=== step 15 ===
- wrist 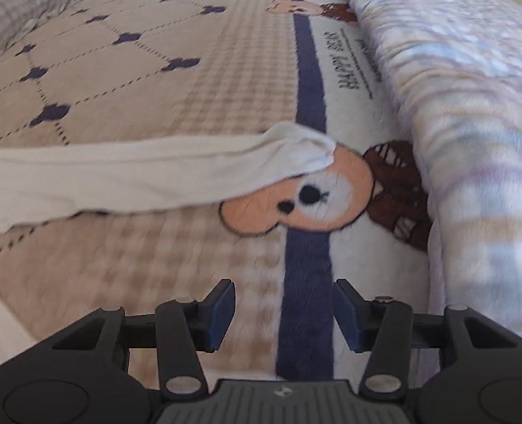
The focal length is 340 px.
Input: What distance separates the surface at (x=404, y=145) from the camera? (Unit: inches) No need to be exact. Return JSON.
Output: {"value_in": 12}
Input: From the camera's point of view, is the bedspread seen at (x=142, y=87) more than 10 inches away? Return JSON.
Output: {"value": true}
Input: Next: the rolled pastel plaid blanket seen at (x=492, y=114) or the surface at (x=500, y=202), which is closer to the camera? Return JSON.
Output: {"value": "surface at (x=500, y=202)"}
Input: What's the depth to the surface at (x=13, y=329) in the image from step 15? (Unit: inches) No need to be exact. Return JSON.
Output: {"value_in": 8}
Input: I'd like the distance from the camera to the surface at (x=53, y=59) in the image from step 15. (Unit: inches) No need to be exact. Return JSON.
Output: {"value_in": 22}
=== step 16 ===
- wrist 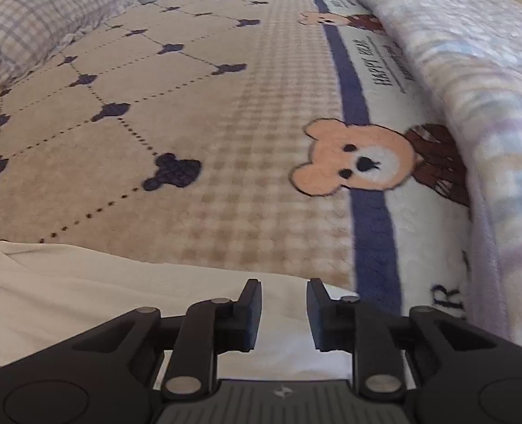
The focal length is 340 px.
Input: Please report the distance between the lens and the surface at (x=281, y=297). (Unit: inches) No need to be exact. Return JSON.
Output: {"value_in": 9}
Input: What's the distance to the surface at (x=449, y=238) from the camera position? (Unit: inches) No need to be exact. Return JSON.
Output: {"value_in": 10}
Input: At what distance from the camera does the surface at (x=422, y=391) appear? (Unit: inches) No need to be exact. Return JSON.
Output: {"value_in": 2}
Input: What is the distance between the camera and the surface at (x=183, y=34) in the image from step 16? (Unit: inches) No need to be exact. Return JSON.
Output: {"value_in": 29}
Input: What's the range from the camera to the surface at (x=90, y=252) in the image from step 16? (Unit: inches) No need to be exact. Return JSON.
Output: {"value_in": 11}
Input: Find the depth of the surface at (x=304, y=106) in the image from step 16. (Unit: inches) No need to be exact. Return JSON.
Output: {"value_in": 17}
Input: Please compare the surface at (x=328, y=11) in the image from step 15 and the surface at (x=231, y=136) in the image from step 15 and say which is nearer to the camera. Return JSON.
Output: {"value": "surface at (x=231, y=136) in the image from step 15"}
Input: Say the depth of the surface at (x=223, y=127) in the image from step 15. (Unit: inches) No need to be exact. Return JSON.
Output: {"value_in": 14}
